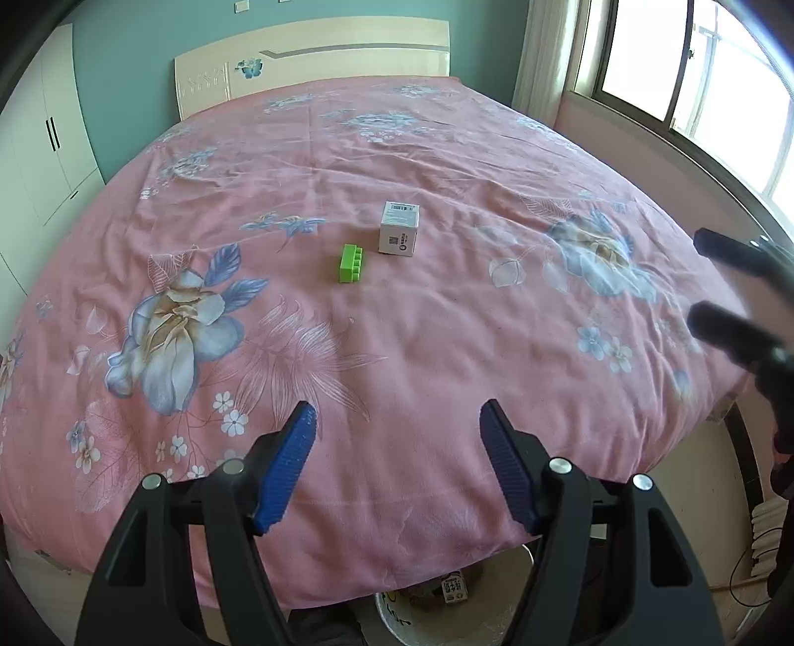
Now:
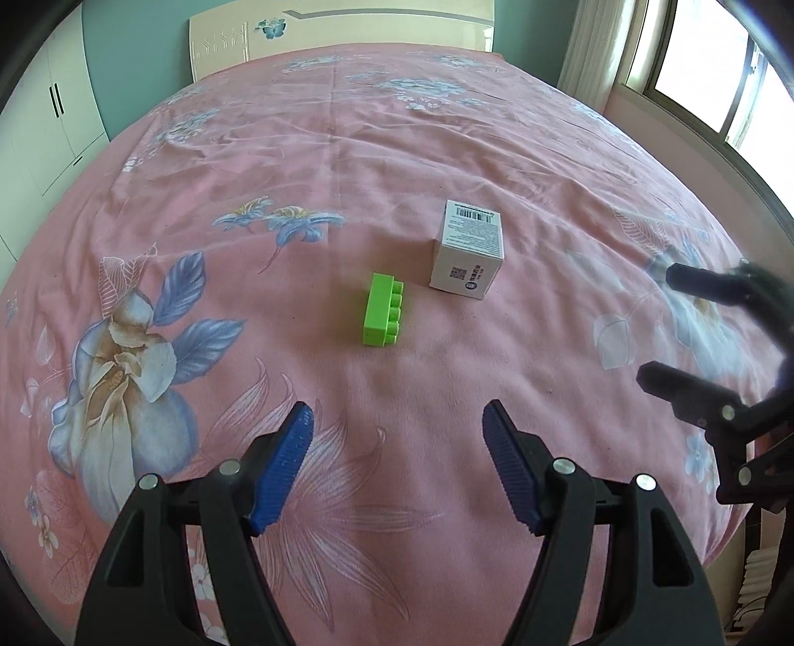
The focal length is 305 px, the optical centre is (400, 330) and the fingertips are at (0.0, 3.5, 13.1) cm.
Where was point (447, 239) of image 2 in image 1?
[384, 220]
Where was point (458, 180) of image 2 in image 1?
[400, 191]
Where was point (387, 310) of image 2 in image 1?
[352, 261]
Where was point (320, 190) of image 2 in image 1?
[310, 205]
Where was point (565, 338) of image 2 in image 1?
[467, 272]
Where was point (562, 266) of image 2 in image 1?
[469, 234]
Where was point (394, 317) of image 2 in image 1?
[357, 264]
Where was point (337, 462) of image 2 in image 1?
[327, 337]
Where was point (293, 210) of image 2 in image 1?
[294, 218]
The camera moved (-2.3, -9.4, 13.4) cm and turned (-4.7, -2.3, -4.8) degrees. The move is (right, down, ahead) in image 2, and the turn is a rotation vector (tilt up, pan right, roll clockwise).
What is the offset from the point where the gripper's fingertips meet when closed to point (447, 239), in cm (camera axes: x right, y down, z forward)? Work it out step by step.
Same point in image 1: (384, 220)
Lens distortion: too large to triangulate
Depth ≈ 18.8 cm
Right of the camera ≈ 3.0 cm
Down from the camera ≈ -5.8 cm
From the fingertips = (right, down, depth) - fingertips = (3.0, -5.8, 18.8) - (0.0, 3.5, 13.1) = (3.0, -9.3, 5.7) cm
Would closing now pinch that exact spot? no
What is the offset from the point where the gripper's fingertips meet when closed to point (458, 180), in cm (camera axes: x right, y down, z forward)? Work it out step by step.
Same point in image 1: (400, 191)
Lens distortion: too large to triangulate
Depth ≈ 29.8 cm
Right of the camera ≈ 6.3 cm
Down from the camera ≈ -16.3 cm
From the fingertips = (right, down, depth) - fingertips = (6.3, -16.3, 29.8) - (0.0, 3.5, 13.1) = (6.3, -19.8, 16.7) cm
Would closing now pinch that exact spot? no
